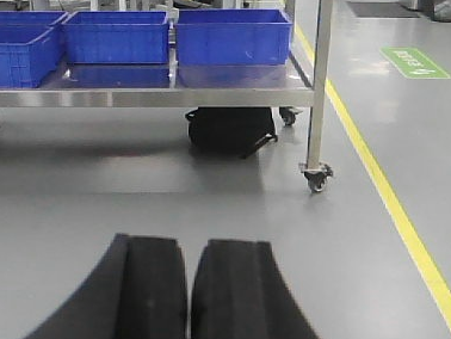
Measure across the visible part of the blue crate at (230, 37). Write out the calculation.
True span ≈ 42.9 cm
Endpoints: (177, 37), (289, 37)
Apparent span = 289 - 177 = 112 px
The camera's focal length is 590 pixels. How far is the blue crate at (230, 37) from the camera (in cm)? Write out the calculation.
Depth = focal length × true span / apparent span = 590 × 42.9 / 112 = 226.0 cm
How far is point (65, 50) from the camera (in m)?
2.344
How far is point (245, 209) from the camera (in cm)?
198.2
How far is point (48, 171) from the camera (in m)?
2.264
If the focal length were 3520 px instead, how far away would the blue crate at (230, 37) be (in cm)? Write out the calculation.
Depth = focal length × true span / apparent span = 3520 × 42.9 / 112 = 1348.3 cm
